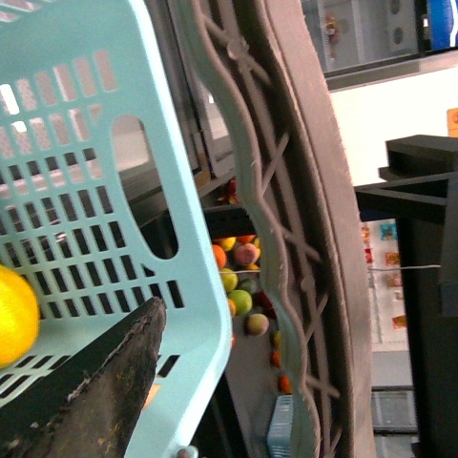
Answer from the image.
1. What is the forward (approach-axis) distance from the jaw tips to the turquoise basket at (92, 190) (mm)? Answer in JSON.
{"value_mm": 184}
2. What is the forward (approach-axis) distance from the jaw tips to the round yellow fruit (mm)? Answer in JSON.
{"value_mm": 123}
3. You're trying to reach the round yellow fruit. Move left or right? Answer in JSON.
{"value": "left"}
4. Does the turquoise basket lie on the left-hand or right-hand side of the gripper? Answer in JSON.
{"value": "left"}
